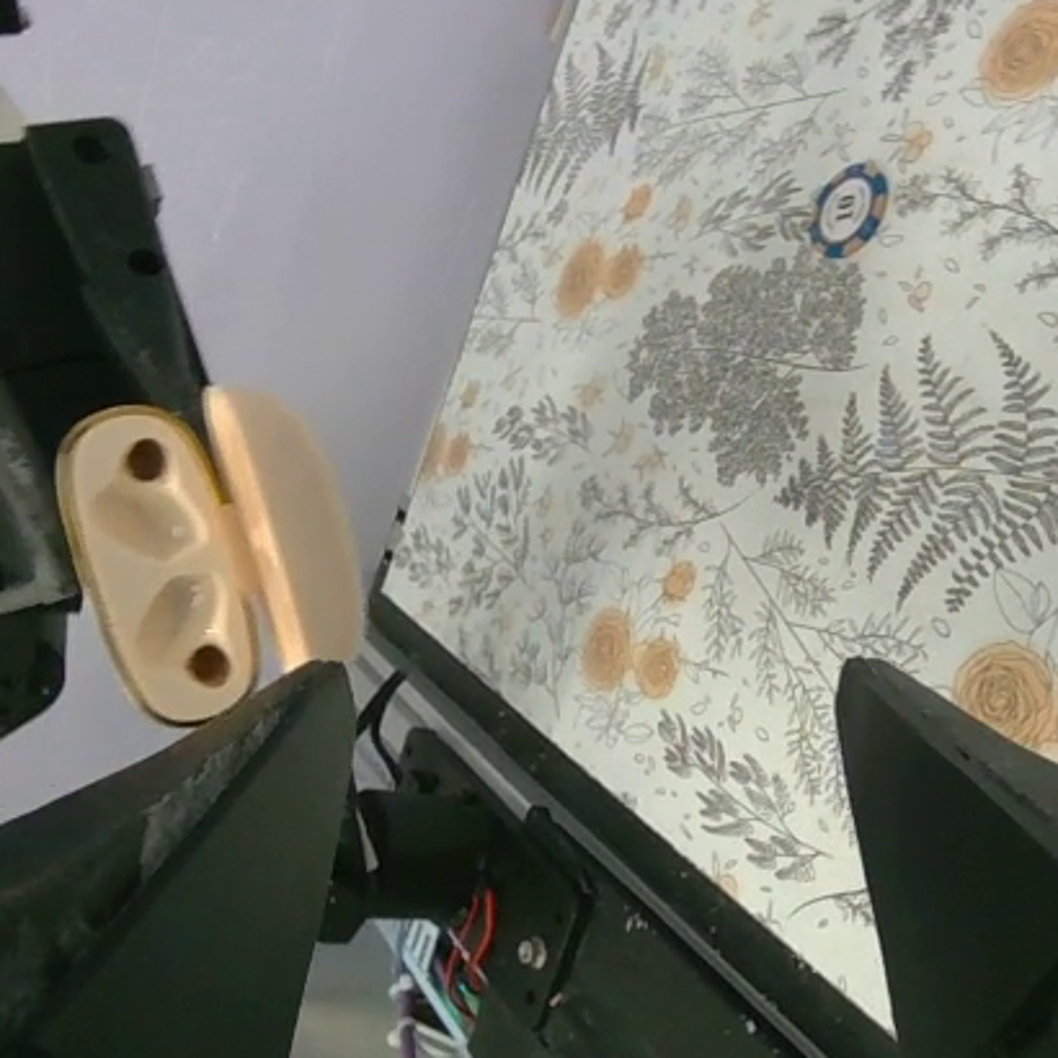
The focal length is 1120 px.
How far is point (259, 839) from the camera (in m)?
0.11
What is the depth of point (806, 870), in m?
0.40
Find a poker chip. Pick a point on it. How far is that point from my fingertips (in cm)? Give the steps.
Where the fingertips would meet: pixel (592, 687), depth ≈ 14.9 cm
Poker chip: pixel (858, 194), depth ≈ 45.4 cm
Forward = object depth - fingertip depth = 45.4 - 14.9 = 30.5 cm
Right of the fingertips ≈ 10.6 cm
Down from the fingertips ≈ -16.3 cm
Straight-line distance = √(forward² + right² + down²) = √(30.5² + 10.6² + (-16.3)²) = 36.2 cm
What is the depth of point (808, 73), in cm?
50.1
